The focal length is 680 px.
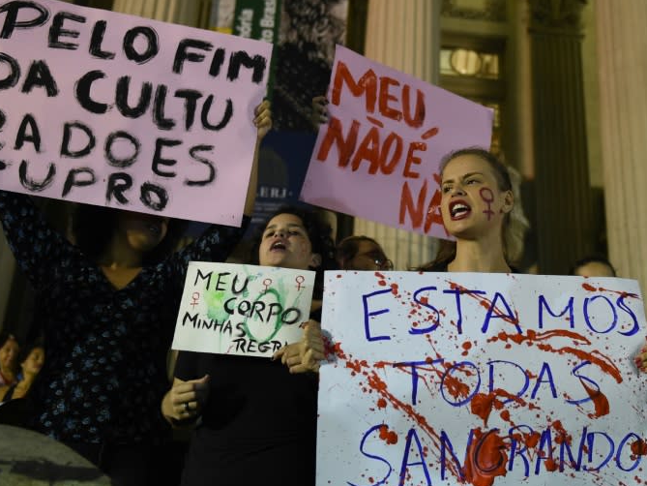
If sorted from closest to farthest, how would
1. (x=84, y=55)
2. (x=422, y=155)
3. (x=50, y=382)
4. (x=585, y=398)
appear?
(x=585, y=398), (x=50, y=382), (x=84, y=55), (x=422, y=155)

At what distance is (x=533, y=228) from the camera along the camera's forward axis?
14427 millimetres

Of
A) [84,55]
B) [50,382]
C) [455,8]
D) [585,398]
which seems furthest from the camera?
[455,8]

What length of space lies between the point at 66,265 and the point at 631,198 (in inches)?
339

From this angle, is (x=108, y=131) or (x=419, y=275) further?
(x=108, y=131)

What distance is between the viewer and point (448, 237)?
324 cm

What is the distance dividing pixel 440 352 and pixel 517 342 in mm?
237

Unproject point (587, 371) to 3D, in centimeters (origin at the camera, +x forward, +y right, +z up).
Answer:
(204, 79, -38)

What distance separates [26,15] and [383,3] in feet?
23.4

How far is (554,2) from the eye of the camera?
15672 mm

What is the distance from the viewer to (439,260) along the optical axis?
2.76m

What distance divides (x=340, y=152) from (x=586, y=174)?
1213cm

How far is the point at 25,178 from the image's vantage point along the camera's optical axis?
276 cm

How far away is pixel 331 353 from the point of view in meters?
2.09

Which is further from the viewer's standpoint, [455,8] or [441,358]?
[455,8]

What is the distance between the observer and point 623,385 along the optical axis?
2030 millimetres

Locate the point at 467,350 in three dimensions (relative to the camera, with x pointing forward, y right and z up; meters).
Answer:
(2.08, 0.44, -0.33)

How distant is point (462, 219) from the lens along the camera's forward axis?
2442mm

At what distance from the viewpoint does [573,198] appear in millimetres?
14457

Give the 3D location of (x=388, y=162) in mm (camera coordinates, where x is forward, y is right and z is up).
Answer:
(4015, 382, 476)

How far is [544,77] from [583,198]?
3.01m

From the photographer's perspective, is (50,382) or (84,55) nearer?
(50,382)

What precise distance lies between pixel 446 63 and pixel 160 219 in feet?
47.3
